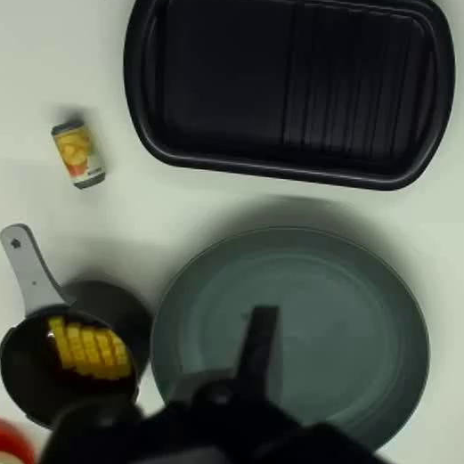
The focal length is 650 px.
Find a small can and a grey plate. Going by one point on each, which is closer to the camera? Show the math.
Small can: pixel (70, 134), depth: about 52.8 cm
Grey plate: pixel (351, 365), depth: about 61.5 cm
Comparison: 52.8 < 61.5
Closer to the camera: small can
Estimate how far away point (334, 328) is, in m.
0.605
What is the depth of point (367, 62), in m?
0.521
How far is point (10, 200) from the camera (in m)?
0.575
